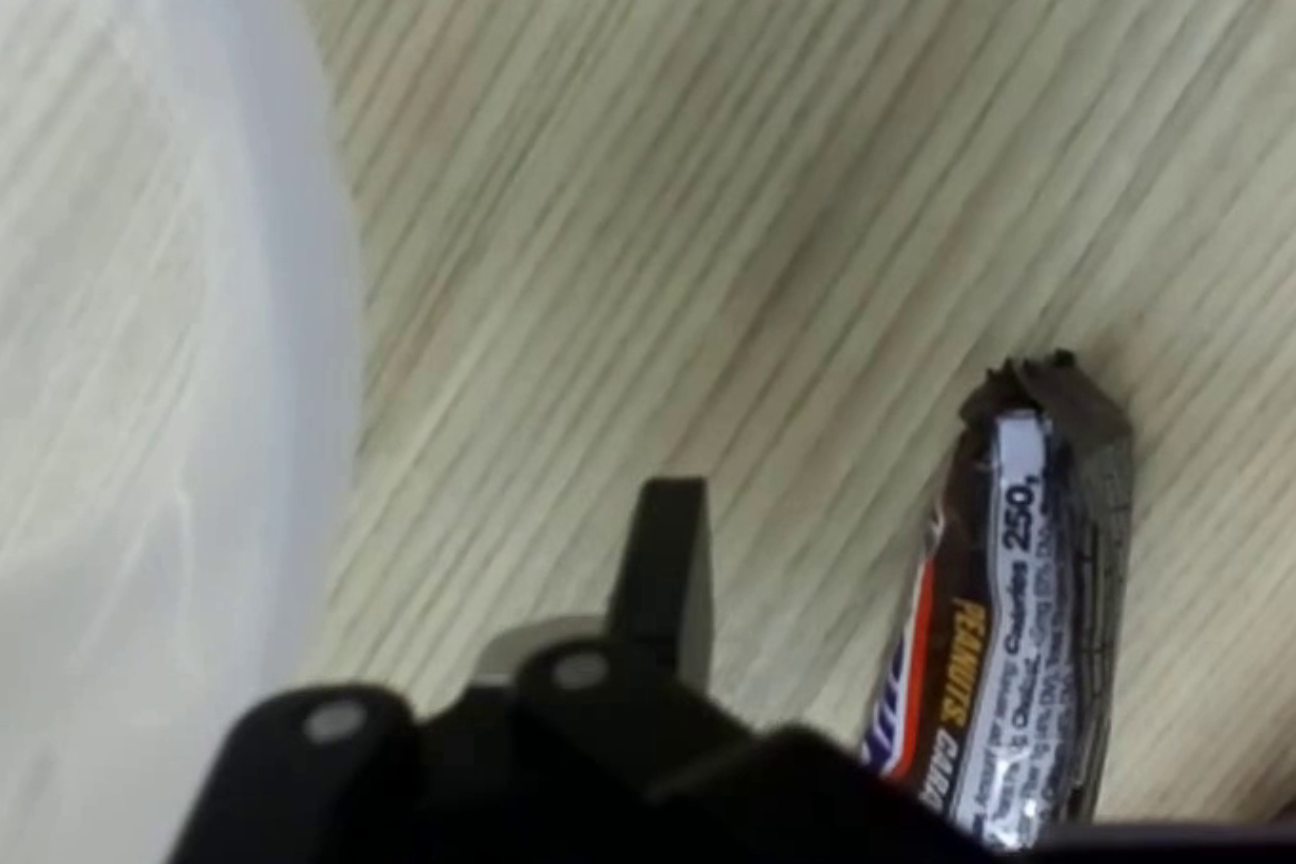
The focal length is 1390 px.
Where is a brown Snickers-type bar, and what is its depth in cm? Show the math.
Position in the image: (1009, 634)
Edges: (916, 576), (1121, 617)
Size in the image = √((1121 - 916)² + (617 - 576)²) = 209 px
Real size ≈ 2.9 cm
Depth = focal length × real size / size in the image = 1390 × 2.9 / 209 = 19.3 cm
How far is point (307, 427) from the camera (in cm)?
13.9
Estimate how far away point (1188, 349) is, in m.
0.21
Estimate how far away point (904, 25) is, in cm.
20.1
